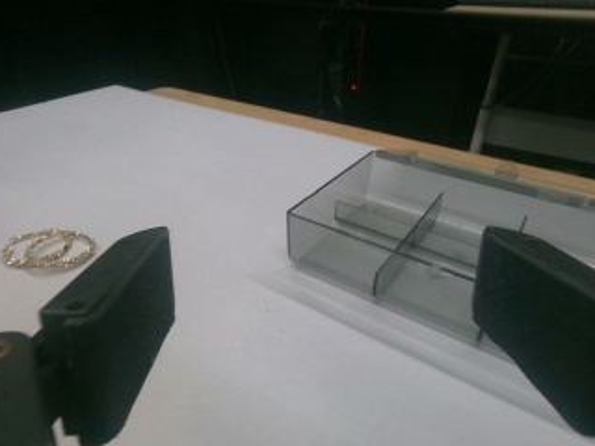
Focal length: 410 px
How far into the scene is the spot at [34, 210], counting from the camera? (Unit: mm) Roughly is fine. 323 mm
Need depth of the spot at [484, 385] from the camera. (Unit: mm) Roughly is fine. 200 mm
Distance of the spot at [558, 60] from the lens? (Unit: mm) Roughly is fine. 1596 mm
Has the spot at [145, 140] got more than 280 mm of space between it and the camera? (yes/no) yes
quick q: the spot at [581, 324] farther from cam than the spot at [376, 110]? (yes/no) no
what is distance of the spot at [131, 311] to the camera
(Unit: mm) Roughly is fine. 69 mm
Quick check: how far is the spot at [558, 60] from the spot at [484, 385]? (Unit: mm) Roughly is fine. 1812 mm
